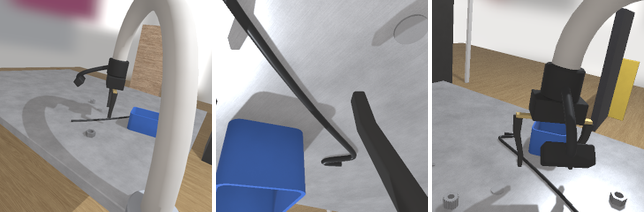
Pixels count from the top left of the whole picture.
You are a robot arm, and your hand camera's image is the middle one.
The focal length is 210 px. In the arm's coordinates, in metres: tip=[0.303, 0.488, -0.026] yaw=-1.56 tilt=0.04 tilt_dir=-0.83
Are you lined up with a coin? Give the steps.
Coin: at (411, 29)
Where the gripper would land: (284, 65)
Gap right in the image ≈ 0.084 m
Gap up in the image ≈ 0.030 m
Image right, in the arm's axes = (cos(yaw), sin(yaw)) = (cos(-1.56), sin(-1.56)) = (0.011, -1.000)
Image up, in the arm's axes = (-sin(yaw), cos(yaw)) = (1.000, 0.011)
Move = gap right × image right + gap up × image up = 0.084 × (0.011, -1.000) + 0.030 × (1.000, 0.011) = (0.031, -0.084) m
New position = tip + move = (0.303, 0.488) + (0.031, -0.084) = (0.334, 0.404) m
Distance to move = √(0.031² + (-0.084)²) = 0.090 m
Lined up (within 0.02 m)? 0.090 ≥ 0.02, so no
